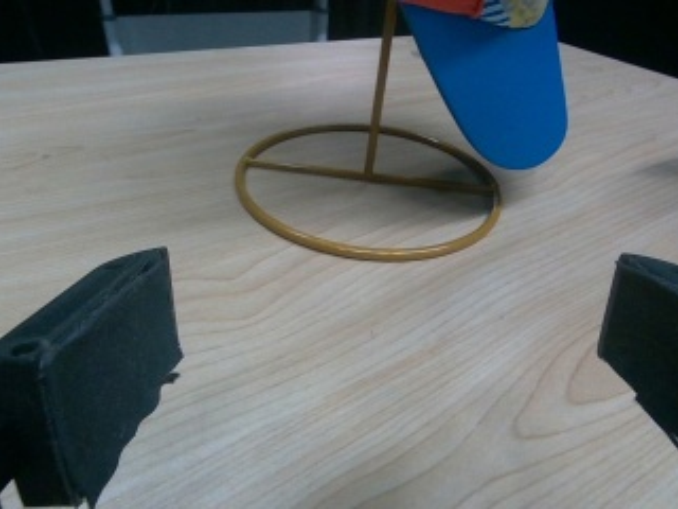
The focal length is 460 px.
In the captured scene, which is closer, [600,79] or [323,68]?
[323,68]

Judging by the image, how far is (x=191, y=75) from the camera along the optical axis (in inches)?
16.65

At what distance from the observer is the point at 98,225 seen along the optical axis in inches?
9.02

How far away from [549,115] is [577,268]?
0.263 ft

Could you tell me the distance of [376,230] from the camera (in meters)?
0.241

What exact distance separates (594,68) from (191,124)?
0.490 metres

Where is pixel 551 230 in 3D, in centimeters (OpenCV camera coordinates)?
(11.9, -1.4, 25.5)

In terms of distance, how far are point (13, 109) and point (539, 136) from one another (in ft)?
1.166

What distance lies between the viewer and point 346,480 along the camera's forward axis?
137 millimetres

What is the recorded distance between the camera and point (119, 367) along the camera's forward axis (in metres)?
0.074

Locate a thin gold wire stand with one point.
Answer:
[369, 189]

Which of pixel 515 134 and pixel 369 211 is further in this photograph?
pixel 369 211

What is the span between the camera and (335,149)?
12.46 inches

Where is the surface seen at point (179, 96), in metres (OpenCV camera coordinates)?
(-0.130, -0.129, 0.376)

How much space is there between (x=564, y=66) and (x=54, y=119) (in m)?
0.539

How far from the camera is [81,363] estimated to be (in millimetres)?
65

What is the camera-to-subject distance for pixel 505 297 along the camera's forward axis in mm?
207

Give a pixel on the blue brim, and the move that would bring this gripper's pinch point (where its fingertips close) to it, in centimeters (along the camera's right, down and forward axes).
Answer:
(503, 90), offset (6.9, -8.7, 10.8)

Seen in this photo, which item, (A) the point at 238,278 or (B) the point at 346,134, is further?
(B) the point at 346,134
